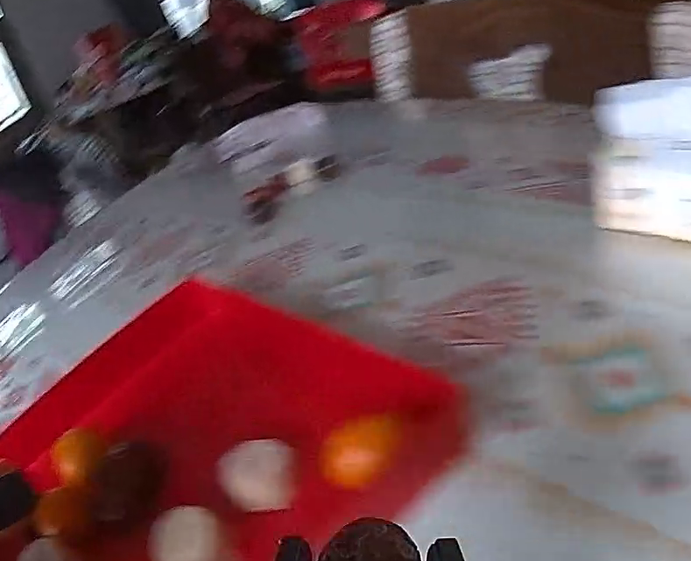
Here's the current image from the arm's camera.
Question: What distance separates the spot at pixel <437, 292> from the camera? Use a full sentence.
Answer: Measured from the camera, the spot at pixel <437, 292> is 32.9 cm away.

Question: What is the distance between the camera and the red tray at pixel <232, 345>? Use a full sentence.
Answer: Relative to the camera, the red tray at pixel <232, 345> sits at a depth of 33.9 cm.

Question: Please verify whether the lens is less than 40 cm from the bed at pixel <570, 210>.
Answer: I can't see the bed here.

